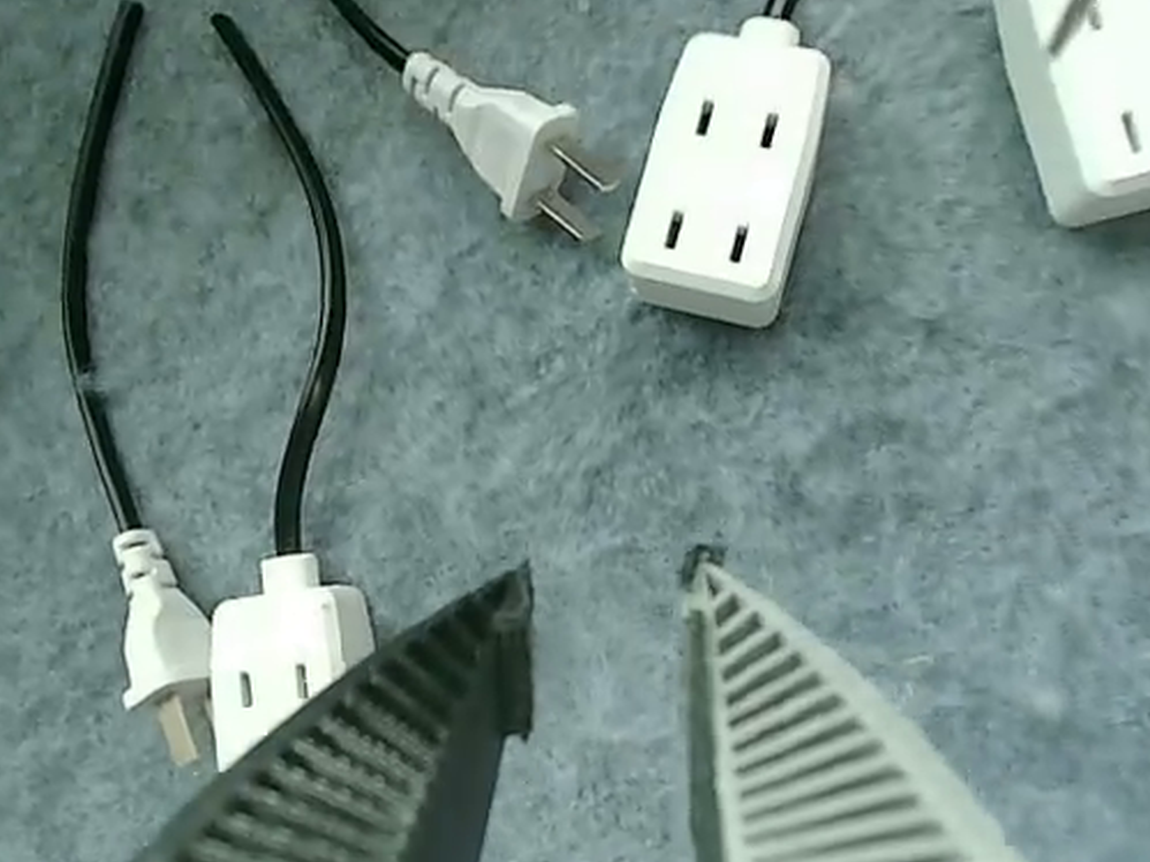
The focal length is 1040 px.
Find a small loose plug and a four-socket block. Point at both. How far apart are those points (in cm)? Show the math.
Small loose plug: at (162, 660), depth ≈ 20.9 cm
Four-socket block: at (729, 169), depth ≈ 18.7 cm
Difference across the image ≈ 14.4 cm
Depth difference = 20.9 - 18.7 = 2.2 cm
Straight-line distance = √(difference across the image² + depth difference²) = √(14.4² + 2.2²) = 14.6 cm
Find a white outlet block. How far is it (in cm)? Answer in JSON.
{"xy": [1139, 107], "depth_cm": 17.2}
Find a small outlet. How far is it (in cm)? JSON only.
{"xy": [289, 660], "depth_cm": 20.3}
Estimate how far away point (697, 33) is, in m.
0.21
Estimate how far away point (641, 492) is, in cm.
20.8
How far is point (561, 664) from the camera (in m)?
0.21
